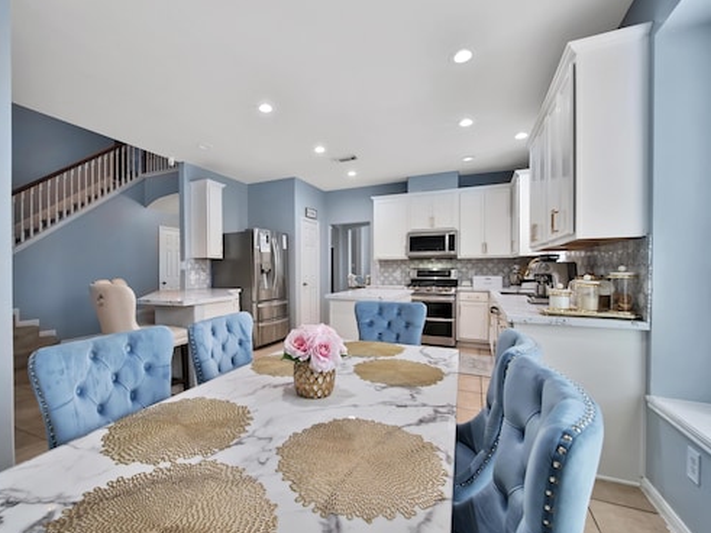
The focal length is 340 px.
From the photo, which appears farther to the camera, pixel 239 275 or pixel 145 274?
pixel 145 274

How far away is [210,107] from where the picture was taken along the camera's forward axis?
307 centimetres

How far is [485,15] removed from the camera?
86.6 inches

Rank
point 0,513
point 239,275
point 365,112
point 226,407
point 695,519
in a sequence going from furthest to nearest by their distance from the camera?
point 239,275
point 365,112
point 695,519
point 226,407
point 0,513

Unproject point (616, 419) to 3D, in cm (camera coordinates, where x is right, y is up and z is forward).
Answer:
(140, -84, 204)

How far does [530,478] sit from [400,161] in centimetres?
469

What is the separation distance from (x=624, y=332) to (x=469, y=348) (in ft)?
10.4

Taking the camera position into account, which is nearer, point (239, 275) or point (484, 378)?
point (484, 378)

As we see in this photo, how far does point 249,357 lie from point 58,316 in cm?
494

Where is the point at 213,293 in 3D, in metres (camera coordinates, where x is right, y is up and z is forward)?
(-1.88, -0.35, 4.29)

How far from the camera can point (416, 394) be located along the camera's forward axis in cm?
126

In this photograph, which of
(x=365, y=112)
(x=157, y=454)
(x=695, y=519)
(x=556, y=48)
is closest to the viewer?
(x=157, y=454)

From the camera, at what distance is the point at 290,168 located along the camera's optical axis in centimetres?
506

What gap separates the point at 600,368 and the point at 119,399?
2.40 m

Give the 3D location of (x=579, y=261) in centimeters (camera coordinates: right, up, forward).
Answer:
(197, 4, 333)

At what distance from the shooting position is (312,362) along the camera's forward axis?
1.12 m

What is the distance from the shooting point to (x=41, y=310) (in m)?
4.58

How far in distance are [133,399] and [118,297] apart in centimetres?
200

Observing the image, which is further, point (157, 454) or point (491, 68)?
point (491, 68)

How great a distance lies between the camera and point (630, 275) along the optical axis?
2.12 meters

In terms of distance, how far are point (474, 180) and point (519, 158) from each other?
82 centimetres

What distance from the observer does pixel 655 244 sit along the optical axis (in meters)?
1.90

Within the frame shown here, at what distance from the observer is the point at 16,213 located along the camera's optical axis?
4.64 meters
